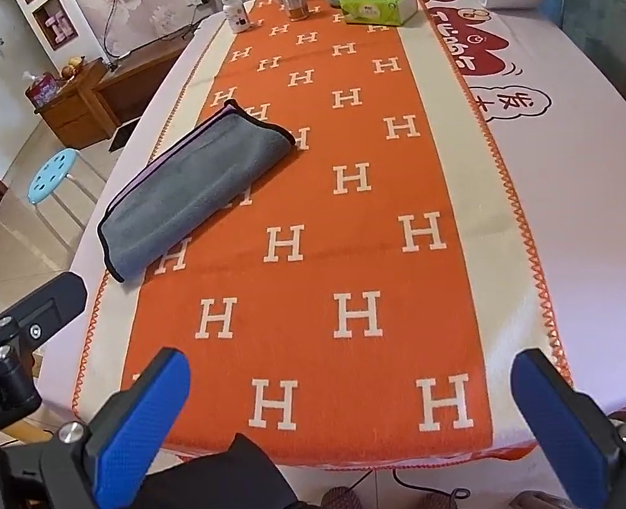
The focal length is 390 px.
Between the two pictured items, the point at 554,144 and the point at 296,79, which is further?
the point at 296,79

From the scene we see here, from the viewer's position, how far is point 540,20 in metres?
0.57

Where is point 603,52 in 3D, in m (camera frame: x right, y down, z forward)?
(0.564, -0.398, 0.512)

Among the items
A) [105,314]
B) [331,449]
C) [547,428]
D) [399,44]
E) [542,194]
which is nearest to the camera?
[547,428]

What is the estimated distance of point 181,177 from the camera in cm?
52.8

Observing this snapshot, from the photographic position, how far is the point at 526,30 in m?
0.56

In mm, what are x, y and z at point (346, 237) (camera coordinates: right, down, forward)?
(35, -18, 403)

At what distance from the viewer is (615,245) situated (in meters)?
0.30

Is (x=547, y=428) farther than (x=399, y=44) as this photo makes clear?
No

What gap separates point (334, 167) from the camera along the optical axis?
465mm

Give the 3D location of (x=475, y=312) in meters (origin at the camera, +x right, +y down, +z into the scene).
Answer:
(0.144, 0.053, 0.318)

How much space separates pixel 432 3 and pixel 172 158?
2.131ft

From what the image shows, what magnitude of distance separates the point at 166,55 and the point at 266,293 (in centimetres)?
222.2

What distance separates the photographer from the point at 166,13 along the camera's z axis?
6.858 feet

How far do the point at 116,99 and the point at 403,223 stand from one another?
2.59 metres

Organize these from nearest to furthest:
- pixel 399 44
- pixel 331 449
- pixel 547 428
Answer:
pixel 547 428 < pixel 331 449 < pixel 399 44

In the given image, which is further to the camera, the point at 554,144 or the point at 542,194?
the point at 554,144

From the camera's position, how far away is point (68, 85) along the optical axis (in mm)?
2025

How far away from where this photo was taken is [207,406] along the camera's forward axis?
1.113ft

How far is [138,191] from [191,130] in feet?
0.46

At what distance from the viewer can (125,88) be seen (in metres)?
2.19

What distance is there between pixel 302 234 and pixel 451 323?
0.615 ft

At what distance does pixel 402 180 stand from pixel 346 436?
0.924ft
